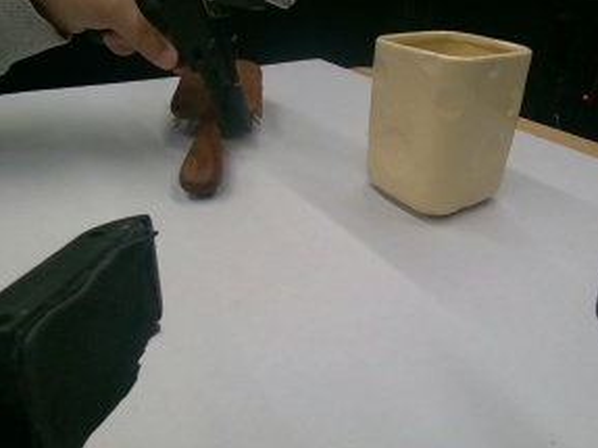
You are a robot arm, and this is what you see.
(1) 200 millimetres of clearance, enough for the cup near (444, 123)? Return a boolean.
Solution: true
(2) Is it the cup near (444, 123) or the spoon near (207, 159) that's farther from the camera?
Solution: the spoon
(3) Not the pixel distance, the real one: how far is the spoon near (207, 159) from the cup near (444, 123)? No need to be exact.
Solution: 17 centimetres
